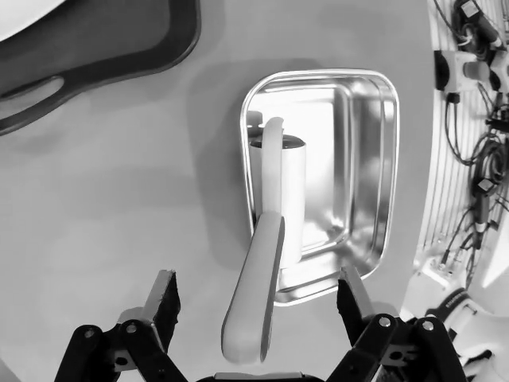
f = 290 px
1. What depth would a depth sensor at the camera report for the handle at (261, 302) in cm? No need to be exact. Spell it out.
twelve centimetres
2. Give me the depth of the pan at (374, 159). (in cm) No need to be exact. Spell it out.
twenty-four centimetres
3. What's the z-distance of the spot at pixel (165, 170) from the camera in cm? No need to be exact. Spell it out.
twenty-two centimetres
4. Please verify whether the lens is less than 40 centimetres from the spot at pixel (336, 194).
yep
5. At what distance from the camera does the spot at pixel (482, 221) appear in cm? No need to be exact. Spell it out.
fifty-nine centimetres
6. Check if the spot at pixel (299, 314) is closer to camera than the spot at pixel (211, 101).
nope
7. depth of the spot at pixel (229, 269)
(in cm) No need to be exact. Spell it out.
twenty-seven centimetres
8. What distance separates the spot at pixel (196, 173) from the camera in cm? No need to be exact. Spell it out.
twenty-three centimetres
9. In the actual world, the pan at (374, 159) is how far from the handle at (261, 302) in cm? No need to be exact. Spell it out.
eighteen centimetres
